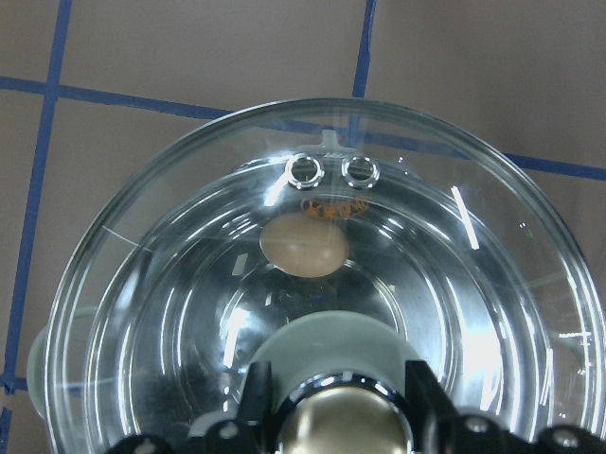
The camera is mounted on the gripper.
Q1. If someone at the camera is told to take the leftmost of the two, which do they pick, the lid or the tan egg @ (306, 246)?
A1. The tan egg.

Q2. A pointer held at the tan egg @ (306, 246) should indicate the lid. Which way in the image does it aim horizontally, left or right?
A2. Right.

